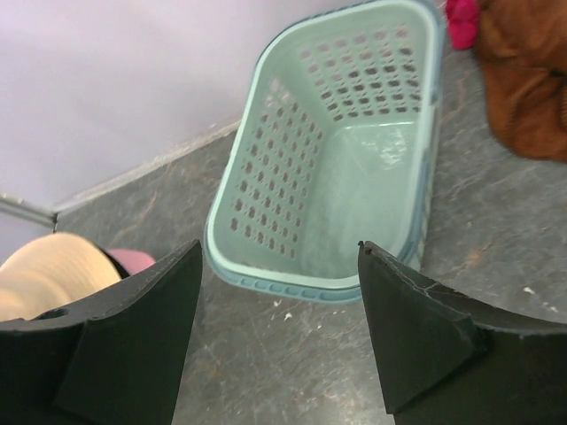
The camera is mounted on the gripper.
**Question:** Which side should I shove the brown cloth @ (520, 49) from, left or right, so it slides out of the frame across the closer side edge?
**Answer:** left

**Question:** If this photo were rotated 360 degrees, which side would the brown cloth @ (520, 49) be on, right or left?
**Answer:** right

